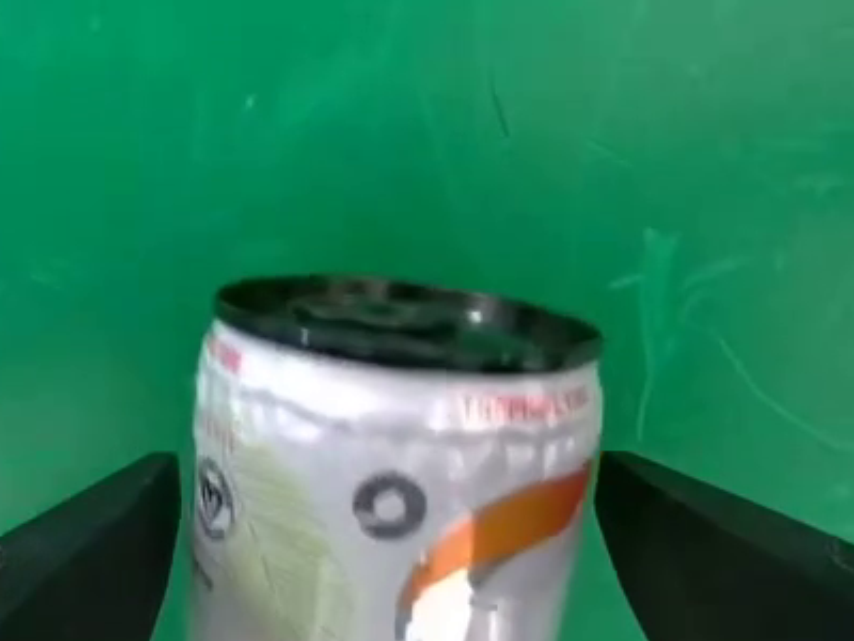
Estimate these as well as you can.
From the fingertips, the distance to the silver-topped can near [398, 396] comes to 3 centimetres.
